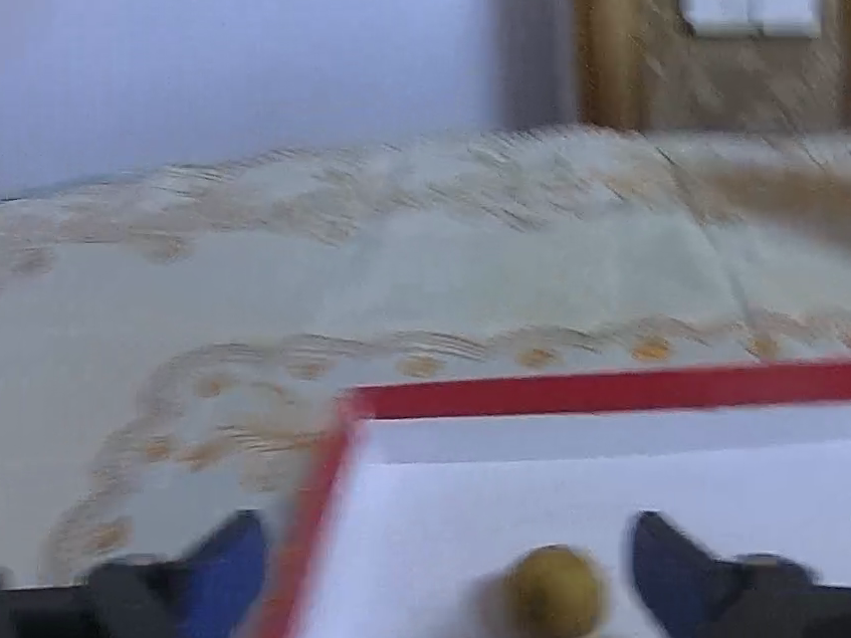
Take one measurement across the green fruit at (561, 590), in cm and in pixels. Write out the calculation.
Real size ≈ 2.7 cm
Opposite edges: (509, 613), (599, 575)
Apparent size = √((599 − 509)² + (613 − 575)²) = 98 px
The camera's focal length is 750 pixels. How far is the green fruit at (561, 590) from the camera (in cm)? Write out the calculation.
Distance from the camera = focal length × real size ÷ apparent size = 750 × 2.7 ÷ 98 = 20.7 cm
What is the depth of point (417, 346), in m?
0.35
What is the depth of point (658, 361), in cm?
32.1
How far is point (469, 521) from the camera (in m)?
0.25
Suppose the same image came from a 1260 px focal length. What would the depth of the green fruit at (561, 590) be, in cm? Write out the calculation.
Distance from the camera = focal length × real size ÷ apparent size = 1260 × 2.7 ÷ 98 = 34.7 cm
